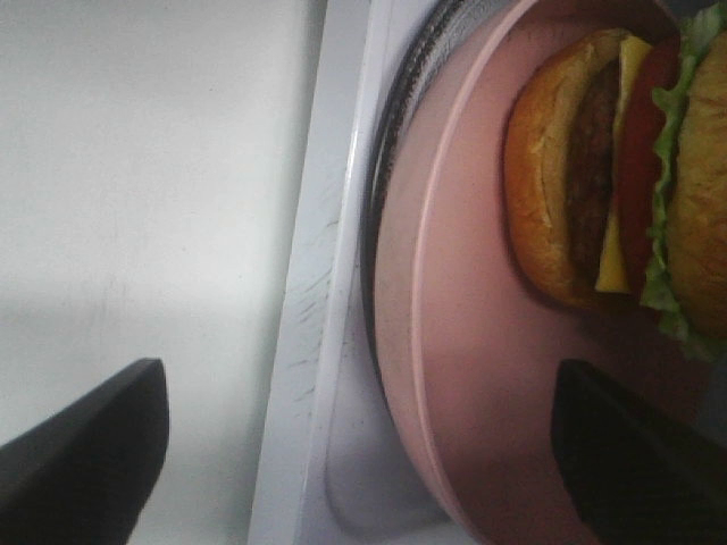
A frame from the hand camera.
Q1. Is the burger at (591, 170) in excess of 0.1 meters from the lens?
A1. Yep

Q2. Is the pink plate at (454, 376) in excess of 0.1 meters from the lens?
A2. Yep

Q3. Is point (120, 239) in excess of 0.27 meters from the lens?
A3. Nope

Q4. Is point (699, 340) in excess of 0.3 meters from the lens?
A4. Nope

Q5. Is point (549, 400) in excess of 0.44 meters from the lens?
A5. Nope

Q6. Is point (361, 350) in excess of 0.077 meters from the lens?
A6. Yep

